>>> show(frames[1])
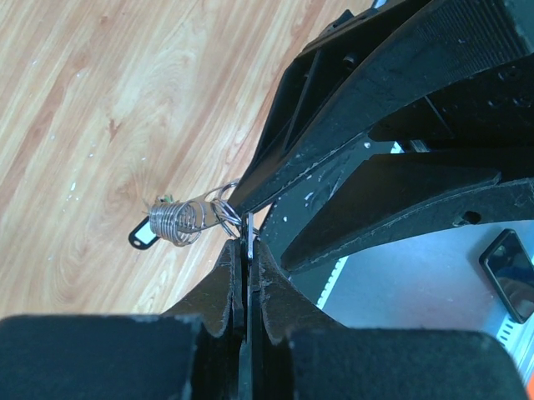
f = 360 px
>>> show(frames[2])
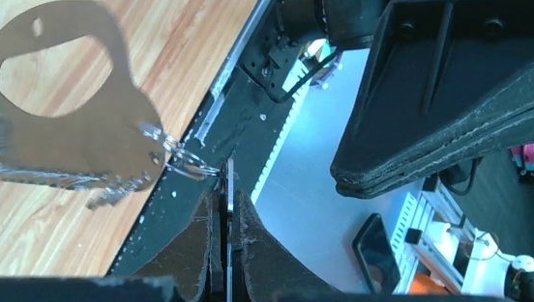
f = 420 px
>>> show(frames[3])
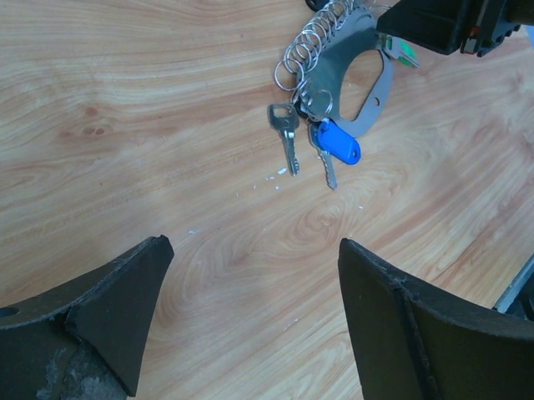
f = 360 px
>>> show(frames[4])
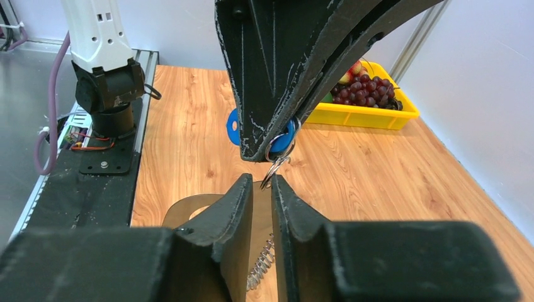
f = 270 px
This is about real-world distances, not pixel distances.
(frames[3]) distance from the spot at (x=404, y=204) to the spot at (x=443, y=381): 0.271 m
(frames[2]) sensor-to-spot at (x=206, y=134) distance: 0.461 m
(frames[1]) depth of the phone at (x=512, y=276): 0.599 m
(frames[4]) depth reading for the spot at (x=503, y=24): 0.586 m
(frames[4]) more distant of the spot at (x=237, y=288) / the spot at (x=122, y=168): the spot at (x=122, y=168)
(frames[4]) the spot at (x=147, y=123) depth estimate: 0.519 m
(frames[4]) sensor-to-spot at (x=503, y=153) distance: 0.581 m
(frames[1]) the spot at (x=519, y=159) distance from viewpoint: 0.120 m
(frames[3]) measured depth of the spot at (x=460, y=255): 0.359 m
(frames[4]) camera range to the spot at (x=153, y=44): 0.691 m
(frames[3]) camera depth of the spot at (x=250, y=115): 0.247 m
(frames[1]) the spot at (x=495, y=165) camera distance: 0.125 m
